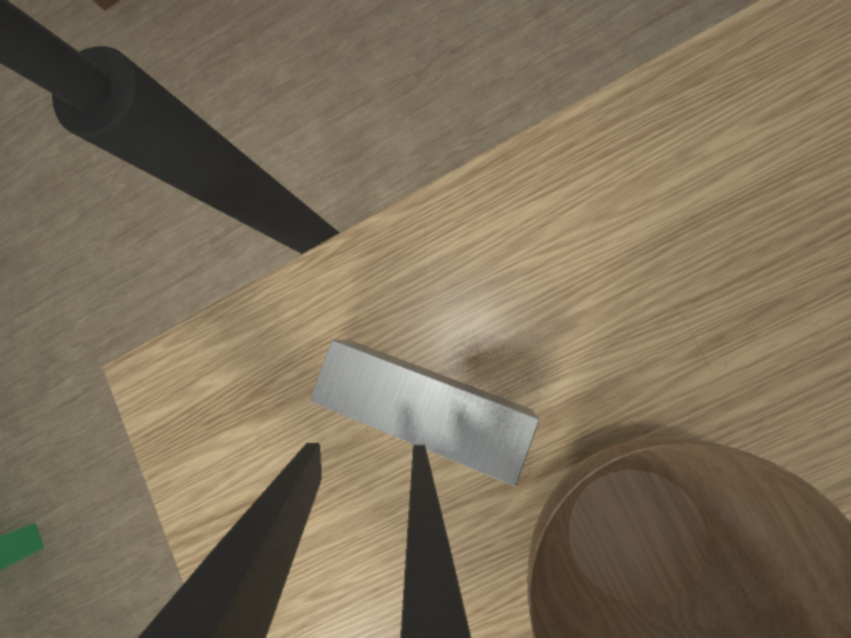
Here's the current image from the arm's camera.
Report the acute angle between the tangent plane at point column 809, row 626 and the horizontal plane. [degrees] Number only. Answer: 67
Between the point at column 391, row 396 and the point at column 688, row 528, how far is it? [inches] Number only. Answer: 9
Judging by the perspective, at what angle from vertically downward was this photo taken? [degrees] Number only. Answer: 9
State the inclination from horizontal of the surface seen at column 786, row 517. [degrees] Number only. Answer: 67
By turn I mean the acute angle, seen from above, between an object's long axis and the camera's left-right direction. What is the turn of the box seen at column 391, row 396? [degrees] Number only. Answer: 20
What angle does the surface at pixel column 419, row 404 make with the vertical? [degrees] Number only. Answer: 90
